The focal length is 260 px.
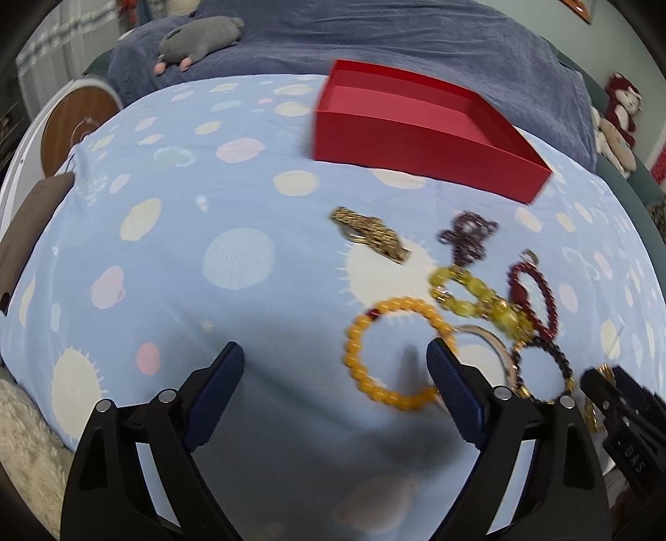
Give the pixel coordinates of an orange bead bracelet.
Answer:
[354,362]

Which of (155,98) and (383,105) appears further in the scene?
(155,98)

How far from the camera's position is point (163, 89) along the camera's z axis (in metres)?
0.370

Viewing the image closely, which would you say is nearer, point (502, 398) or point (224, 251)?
point (502, 398)

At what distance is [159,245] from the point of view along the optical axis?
151mm

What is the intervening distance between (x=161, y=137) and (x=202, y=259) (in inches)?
8.95

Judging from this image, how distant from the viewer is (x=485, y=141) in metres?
0.286

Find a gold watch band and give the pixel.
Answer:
(371, 233)

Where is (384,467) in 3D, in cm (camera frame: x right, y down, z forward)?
(2.5, 9.5, 9.5)

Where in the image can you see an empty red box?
(421, 137)

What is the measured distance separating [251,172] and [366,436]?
0.671 feet

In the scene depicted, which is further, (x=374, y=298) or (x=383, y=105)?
(x=383, y=105)

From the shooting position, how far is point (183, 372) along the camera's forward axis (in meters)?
0.111

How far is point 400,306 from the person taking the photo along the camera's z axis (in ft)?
0.463

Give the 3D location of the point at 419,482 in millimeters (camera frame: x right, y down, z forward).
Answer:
(43, 105, 90)

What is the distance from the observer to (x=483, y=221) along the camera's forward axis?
18.5 cm

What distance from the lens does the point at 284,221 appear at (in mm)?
170

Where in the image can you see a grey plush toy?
(200, 42)

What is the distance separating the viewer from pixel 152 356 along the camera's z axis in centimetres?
11.2

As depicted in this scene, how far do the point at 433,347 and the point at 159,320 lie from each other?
0.149 m

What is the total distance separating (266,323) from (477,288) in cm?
13.2
